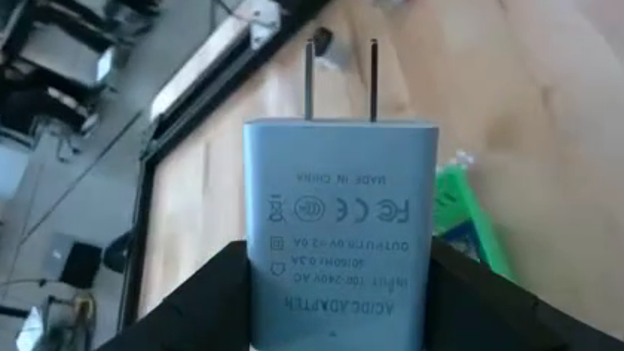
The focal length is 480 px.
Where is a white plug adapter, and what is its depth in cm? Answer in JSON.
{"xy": [338, 200], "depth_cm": 9.0}
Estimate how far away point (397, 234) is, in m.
0.090
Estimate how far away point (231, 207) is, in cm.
54.7
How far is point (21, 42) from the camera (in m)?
4.144
